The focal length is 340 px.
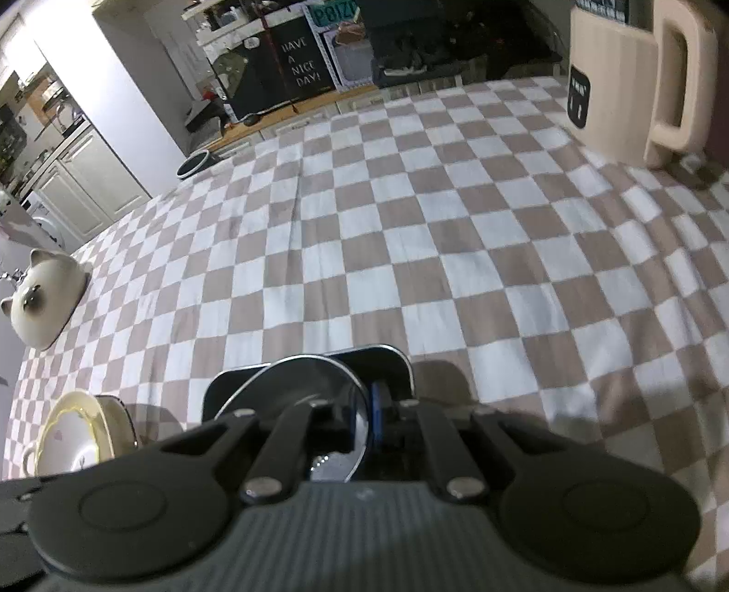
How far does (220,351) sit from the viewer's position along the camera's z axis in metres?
0.279

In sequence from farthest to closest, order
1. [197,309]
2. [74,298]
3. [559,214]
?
[74,298], [197,309], [559,214]

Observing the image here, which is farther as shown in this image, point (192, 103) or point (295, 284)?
point (192, 103)

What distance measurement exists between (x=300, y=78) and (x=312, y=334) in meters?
1.903

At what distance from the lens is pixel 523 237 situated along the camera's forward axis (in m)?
0.255

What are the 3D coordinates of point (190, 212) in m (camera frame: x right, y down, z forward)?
(-0.246, -0.121, 0.431)

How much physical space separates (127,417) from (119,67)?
2100 mm

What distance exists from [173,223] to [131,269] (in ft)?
0.301

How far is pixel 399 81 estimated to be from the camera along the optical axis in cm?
126.8

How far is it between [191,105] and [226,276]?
2.292m

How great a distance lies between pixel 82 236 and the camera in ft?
7.013

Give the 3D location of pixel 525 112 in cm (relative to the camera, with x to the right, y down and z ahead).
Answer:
(20.2, -23.4, 35.3)

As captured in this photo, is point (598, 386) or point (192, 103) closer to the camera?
point (598, 386)

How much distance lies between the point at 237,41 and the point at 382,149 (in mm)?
1756

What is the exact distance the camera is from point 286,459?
0.064m

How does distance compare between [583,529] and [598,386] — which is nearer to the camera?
[583,529]

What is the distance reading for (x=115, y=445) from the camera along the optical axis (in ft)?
0.605

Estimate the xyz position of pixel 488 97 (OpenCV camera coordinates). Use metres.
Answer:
(0.168, -0.274, 0.390)

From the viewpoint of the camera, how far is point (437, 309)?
24.3 cm

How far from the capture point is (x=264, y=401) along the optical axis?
0.194 m

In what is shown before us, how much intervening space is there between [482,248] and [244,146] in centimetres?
203.2

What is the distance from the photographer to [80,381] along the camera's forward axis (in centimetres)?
32.1

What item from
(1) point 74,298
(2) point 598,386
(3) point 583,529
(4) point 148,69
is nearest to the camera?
(3) point 583,529
